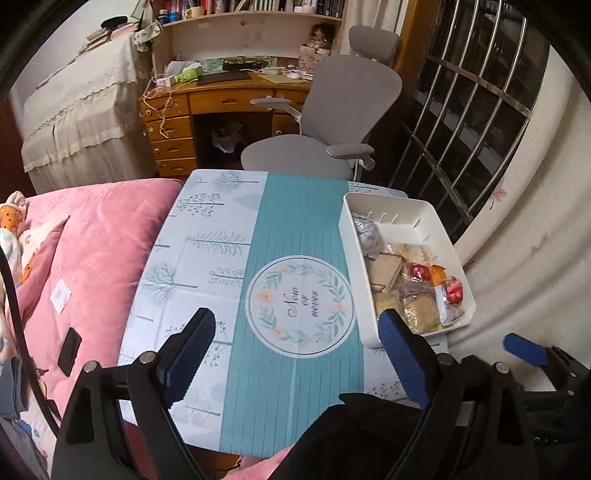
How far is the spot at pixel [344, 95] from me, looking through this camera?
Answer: 83.5 cm
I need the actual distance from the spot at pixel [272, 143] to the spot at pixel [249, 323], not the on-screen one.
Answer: 95.1 cm
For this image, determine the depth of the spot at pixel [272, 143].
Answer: 105.6 cm
